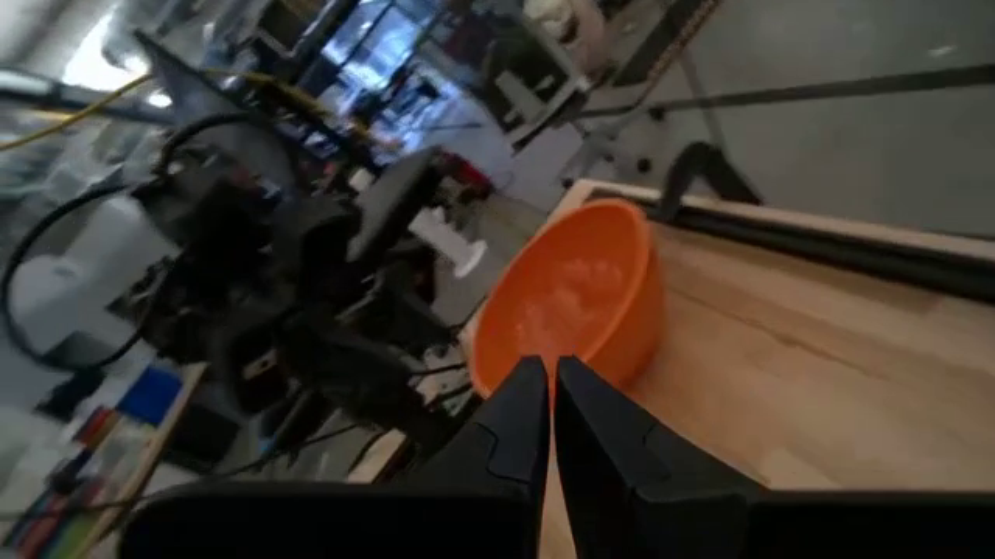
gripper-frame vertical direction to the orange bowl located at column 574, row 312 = down
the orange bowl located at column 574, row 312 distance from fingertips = 41.5 centimeters
